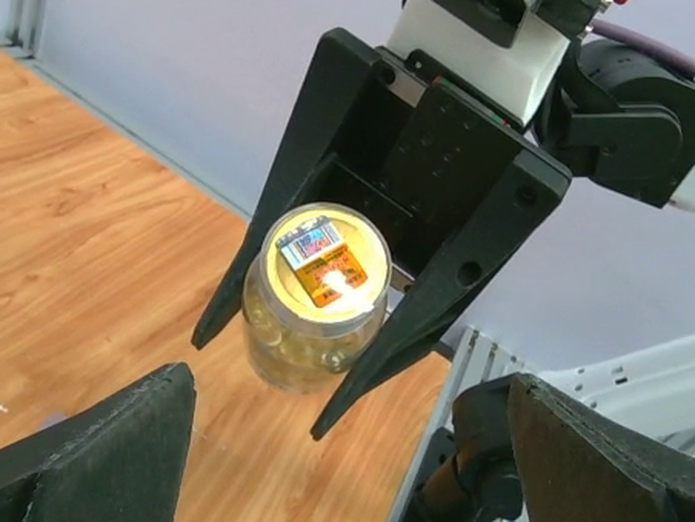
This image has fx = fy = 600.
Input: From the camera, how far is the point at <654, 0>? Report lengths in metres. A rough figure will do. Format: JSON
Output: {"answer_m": 0.58}
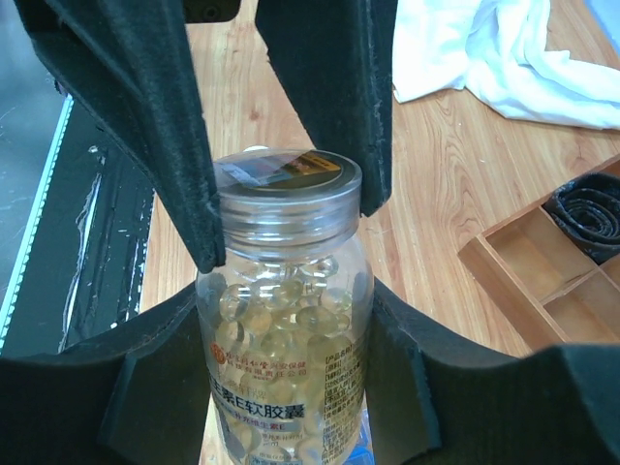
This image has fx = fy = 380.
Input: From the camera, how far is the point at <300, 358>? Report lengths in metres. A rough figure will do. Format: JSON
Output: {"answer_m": 0.09}
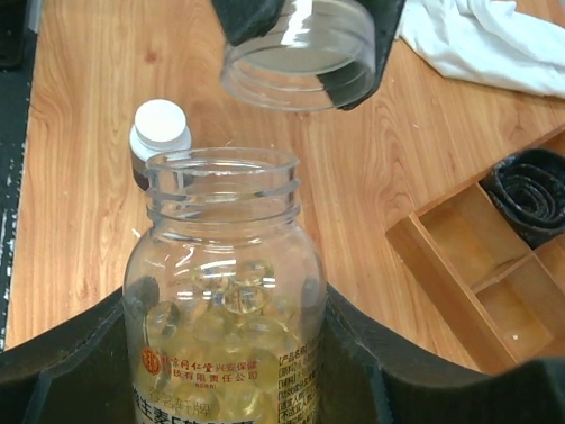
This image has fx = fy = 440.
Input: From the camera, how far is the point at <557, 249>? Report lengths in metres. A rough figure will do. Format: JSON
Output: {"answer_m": 0.49}
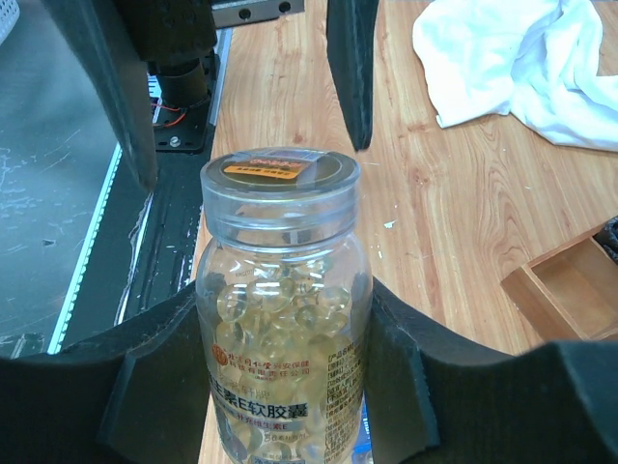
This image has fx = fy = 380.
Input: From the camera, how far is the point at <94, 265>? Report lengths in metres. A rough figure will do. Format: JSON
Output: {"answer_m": 0.41}
